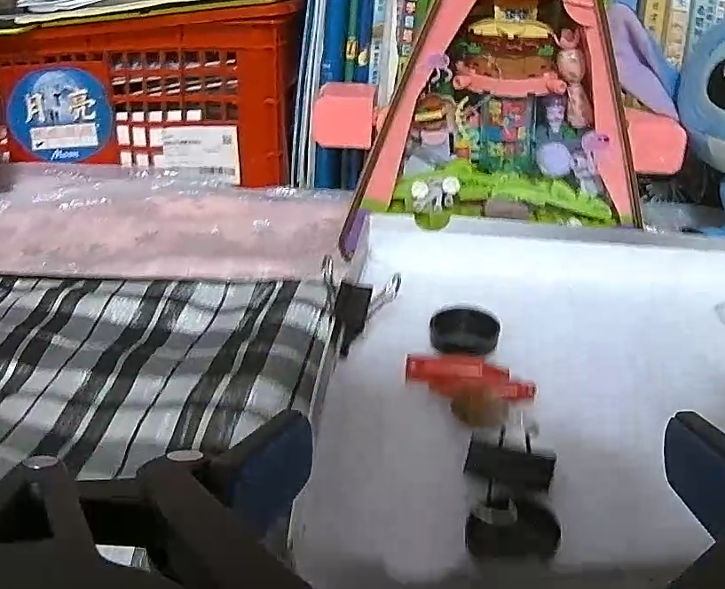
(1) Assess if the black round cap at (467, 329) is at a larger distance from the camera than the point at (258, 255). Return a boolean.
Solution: false
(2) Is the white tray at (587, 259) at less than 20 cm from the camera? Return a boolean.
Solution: false
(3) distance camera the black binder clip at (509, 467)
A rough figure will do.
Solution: about 23 cm
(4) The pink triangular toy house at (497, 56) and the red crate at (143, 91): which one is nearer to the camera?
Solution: the pink triangular toy house
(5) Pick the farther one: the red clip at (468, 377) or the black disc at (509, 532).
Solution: the red clip
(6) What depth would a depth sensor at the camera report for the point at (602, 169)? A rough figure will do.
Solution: about 35 cm
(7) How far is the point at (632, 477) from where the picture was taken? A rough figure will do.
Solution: about 24 cm
